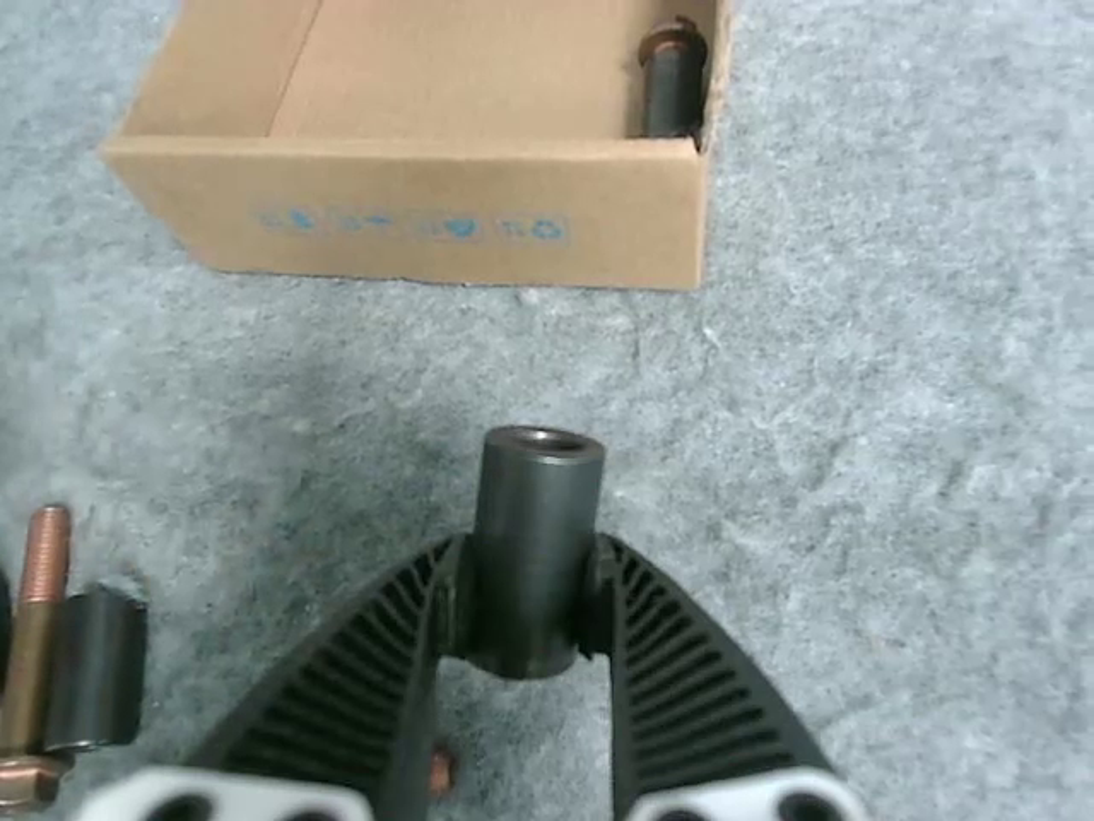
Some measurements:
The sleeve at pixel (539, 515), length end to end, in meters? 0.040 m.
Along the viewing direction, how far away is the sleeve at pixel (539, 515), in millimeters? It's roughly 116 mm from the lens.
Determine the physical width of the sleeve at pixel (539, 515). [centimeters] Probably around 1.7 cm.
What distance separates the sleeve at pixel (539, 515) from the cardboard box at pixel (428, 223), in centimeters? I'd say 10.8 cm.
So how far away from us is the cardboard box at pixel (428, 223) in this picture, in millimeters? Maybe 197 mm.
